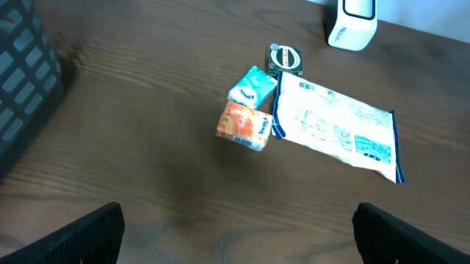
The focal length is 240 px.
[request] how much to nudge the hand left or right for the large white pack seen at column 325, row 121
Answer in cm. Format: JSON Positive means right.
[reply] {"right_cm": 13.5}
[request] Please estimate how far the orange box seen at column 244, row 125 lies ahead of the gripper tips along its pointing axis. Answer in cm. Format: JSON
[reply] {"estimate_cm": 24.3}
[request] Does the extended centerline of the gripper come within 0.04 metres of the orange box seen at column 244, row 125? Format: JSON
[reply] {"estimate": false}
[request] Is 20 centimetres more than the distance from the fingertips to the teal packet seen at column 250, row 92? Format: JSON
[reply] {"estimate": false}
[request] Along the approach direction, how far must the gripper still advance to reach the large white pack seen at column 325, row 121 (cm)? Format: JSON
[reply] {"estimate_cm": 26.1}
